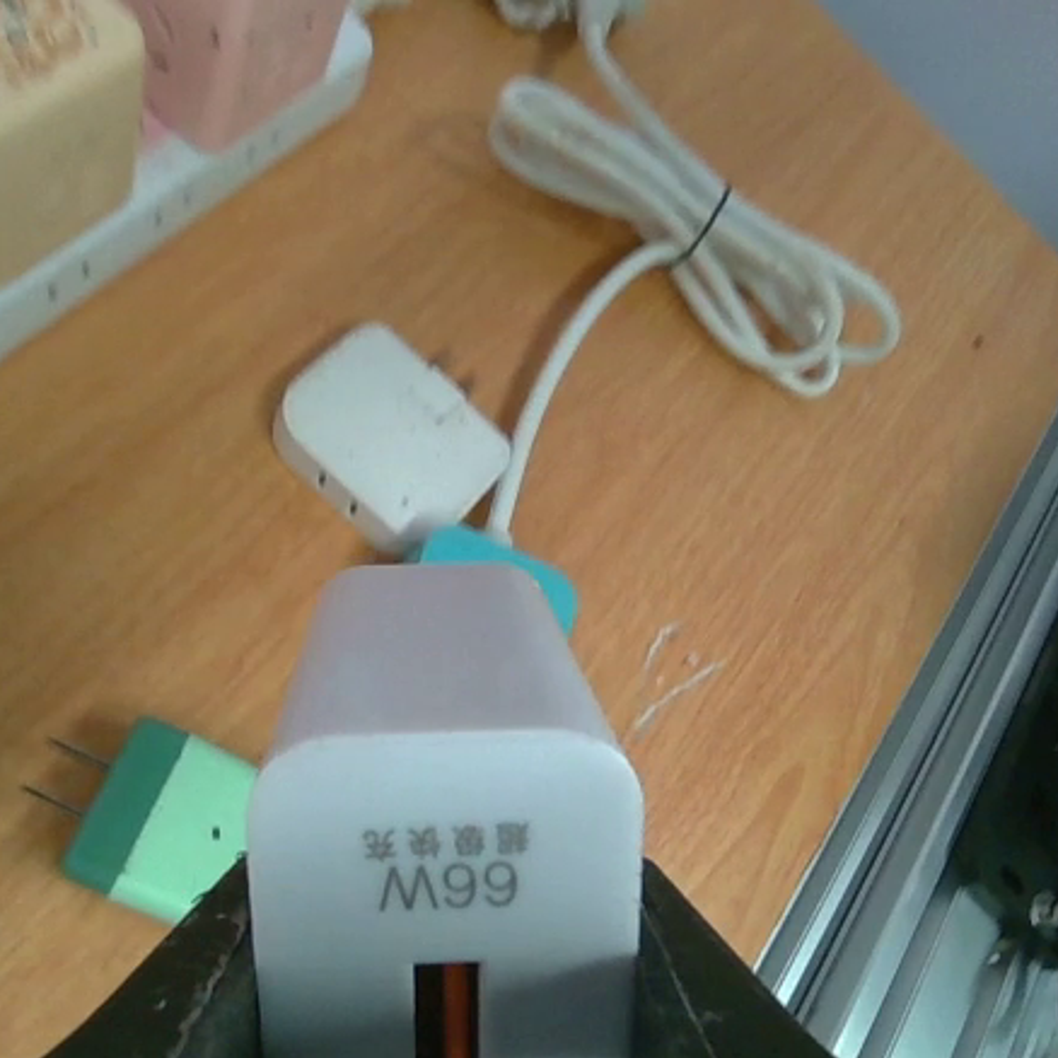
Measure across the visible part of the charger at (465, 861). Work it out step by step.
Physical size ≈ 2.8 cm
Endpoints: (250, 861), (641, 861)
Size in pixels = 641 − 250 = 391 px
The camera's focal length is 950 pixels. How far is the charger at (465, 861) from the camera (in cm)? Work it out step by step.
Depth = focal length × physical size / size in pixels = 950 × 2.8 / 391 = 6.8 cm
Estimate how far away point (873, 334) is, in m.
0.41
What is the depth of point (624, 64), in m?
0.41
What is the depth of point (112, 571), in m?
0.26
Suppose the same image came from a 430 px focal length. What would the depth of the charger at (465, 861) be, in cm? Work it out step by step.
Depth = focal length × physical size / size in pixels = 430 × 2.8 / 391 = 3.1 cm
